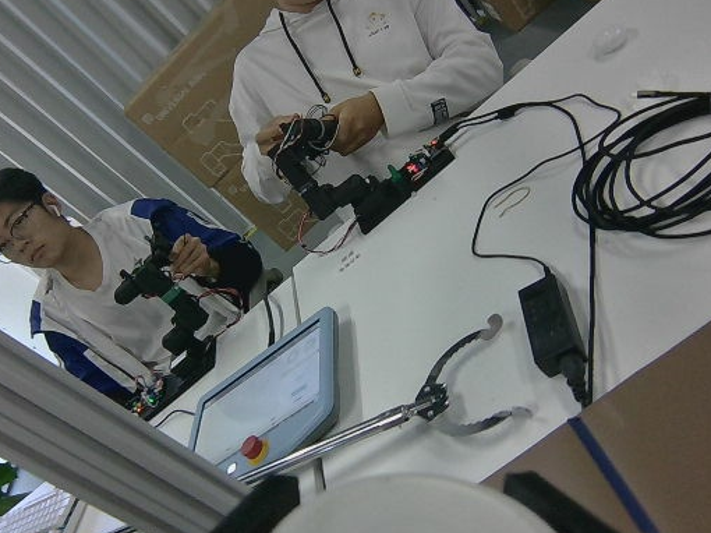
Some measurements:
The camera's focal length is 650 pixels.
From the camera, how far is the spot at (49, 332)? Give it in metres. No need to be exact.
1.54 metres
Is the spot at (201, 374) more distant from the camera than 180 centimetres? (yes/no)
no
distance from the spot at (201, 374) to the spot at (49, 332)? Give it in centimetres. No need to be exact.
58 centimetres
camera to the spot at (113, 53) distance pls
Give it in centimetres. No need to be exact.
302 centimetres
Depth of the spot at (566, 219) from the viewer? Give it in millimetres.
783 millimetres
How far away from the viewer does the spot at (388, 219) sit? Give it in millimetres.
1076 millimetres
